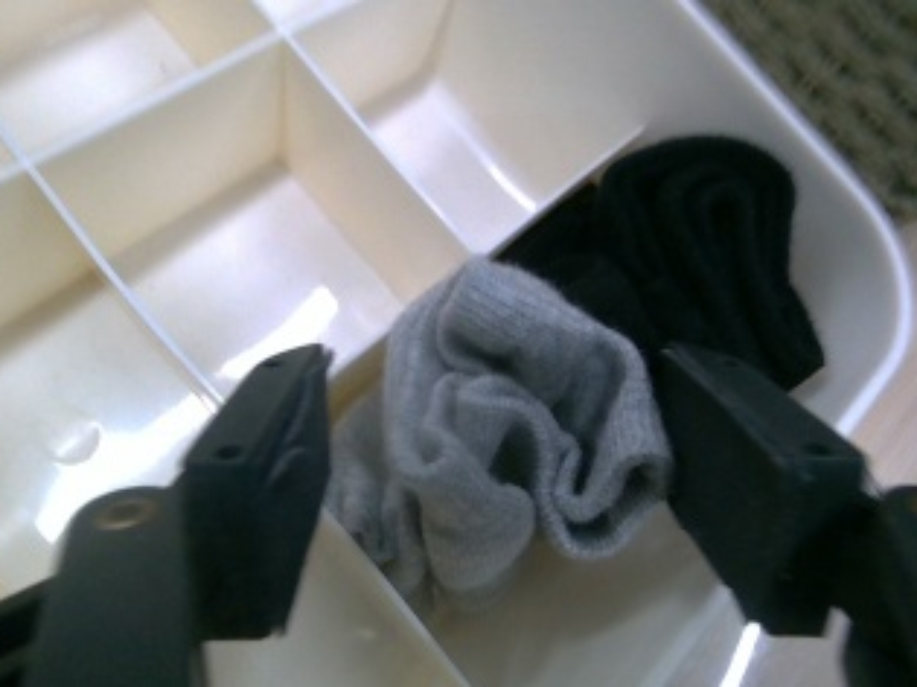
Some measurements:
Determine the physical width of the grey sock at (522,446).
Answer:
The grey sock at (522,446) is approximately 4.0 centimetres in width.
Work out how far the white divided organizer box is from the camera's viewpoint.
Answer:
Looking through the camera, the white divided organizer box is about 14.6 centimetres away.
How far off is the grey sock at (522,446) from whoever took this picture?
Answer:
Seen from the camera, the grey sock at (522,446) lies at a depth of 9.8 centimetres.
